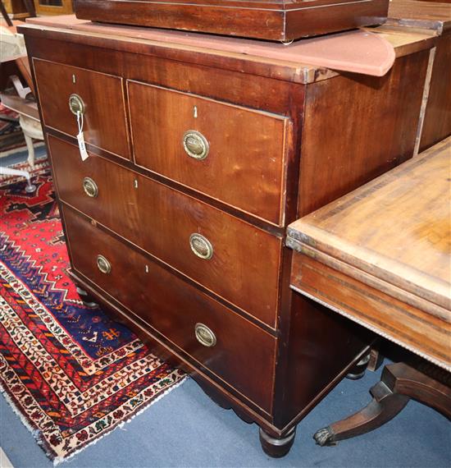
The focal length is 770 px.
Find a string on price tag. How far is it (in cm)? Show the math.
Location: (81, 137)
Endpoints: (78, 111), (84, 160)
Apparent size = √((84 − 78)² + (160 − 111)²) = 49 px
Real size ≈ 12.3 cm
Depth = focal length × real size / apparent size = 770 × 12.3 / 49 = 193.3 cm
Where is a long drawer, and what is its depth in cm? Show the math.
Location: (175, 229)
Endpoints: (52, 157), (276, 288)
Apparent size = √((276 − 52)² + (288 − 157)²) = 259 px
Real size ≈ 59.7 cm
Depth = focal length × real size / apparent size = 770 × 59.7 / 259 = 177.5 cm
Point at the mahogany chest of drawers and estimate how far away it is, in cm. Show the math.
Location: (214, 199)
Endpoints: (99, 25), (319, 400)
Apparent size = √((319 − 99)² + (400 − 25)²) = 435 px
Real size ≈ 95.9 cm
Depth = focal length × real size / apparent size = 770 × 95.9 / 435 = 169.8 cm
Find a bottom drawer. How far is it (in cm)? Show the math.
Location: (176, 309)
Endpoints: (63, 214), (271, 382)
Apparent size = √((271 − 63)² + (382 − 214)²) = 267 px
Real size ≈ 66.3 cm
Depth = focal length × real size / apparent size = 770 × 66.3 / 267 = 191.2 cm
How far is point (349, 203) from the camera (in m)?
1.526
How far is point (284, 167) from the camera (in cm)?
145.5
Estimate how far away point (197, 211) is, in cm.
168.5
